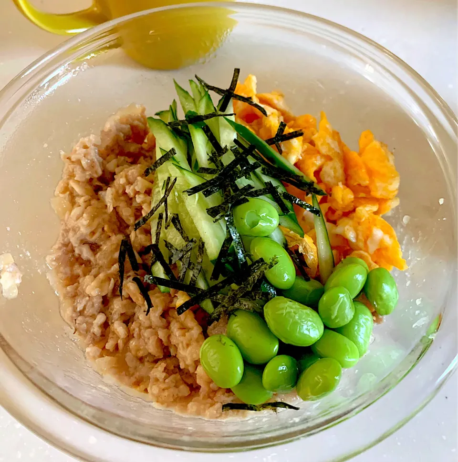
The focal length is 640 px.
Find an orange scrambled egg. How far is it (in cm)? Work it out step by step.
Location: (338, 178)
Edges: (249, 75), (402, 268)
Size in pixels = √((402 - 249)² + (268 - 75)²) = 246 px
Actual size ≈ 7.8 cm
Depth = focal length · actual size / size in pixels = 640 · 7.8 / 246 = 20.3 cm
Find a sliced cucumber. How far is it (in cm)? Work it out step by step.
Location: (269, 152)
Edges: (225, 118), (324, 194)
Size in pixels = √((324 - 225)² + (194 - 118)²) = 125 px
Actual size ≈ 3.8 cm
Depth = focal length · actual size / size in pixels = 640 · 3.8 / 125 = 19.5 cm
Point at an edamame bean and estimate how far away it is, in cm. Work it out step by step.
Location: (293, 321)
Edges: (264, 305), (319, 336)
Size in pixels = √((319 - 264)² + (336 - 305)²) = 63 px
Actual size ≈ 1.6 cm
Depth = focal length · actual size / size in pixels = 640 · 1.6 / 63 = 16.3 cm
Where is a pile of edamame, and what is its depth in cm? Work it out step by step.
Location: (296, 322)
Edges: (234, 393), (352, 257)
Size in pixels = √((352 - 234)² + (393 - 257)²) = 180 px
Actual size ≈ 4.7 cm
Depth = focal length · actual size / size in pixels = 640 · 4.7 / 180 = 16.7 cm
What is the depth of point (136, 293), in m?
0.186
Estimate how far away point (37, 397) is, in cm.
18.4
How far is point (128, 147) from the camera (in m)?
0.208
